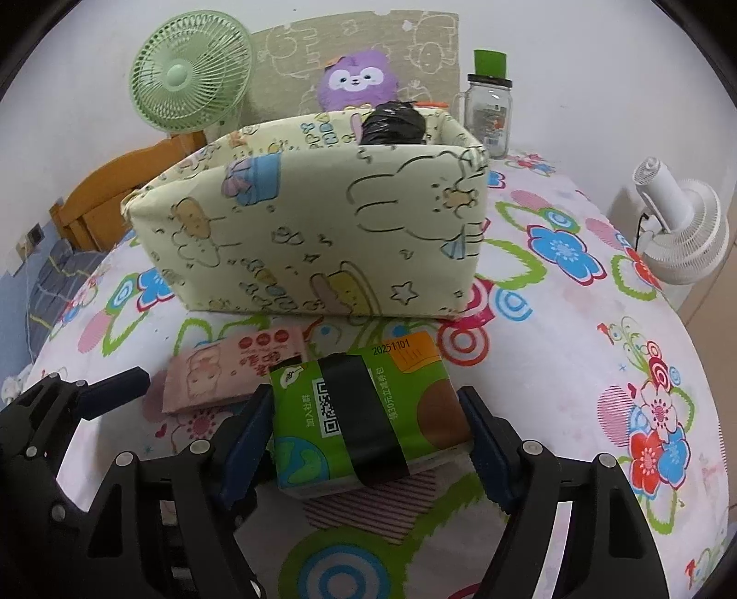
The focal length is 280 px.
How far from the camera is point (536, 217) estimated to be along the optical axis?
240mm

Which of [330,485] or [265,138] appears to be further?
[265,138]

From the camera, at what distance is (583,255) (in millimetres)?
198

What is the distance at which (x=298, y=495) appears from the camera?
0.294 feet

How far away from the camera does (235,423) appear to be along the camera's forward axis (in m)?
0.084

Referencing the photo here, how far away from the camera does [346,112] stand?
0.197 meters

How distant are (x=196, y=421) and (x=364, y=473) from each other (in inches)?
4.03

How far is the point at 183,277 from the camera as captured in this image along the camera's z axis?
0.150 m

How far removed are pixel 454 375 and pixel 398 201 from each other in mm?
89

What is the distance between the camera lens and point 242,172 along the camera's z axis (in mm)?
99

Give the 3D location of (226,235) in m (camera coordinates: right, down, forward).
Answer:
(-0.068, -0.039, 0.123)

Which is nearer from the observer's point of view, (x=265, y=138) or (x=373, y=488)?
(x=373, y=488)

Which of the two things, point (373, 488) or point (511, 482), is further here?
point (373, 488)

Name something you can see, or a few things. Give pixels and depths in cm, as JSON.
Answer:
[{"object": "green tissue pack", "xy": [364, 414], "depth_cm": 9.8}, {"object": "fabric bin", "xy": [323, 230], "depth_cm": 11.9}]

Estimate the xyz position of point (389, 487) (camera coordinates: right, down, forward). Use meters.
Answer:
(0.010, 0.073, 0.104)

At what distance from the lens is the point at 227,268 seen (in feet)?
0.461

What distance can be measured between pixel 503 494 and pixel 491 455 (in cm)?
1.4

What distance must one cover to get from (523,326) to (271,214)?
0.151m
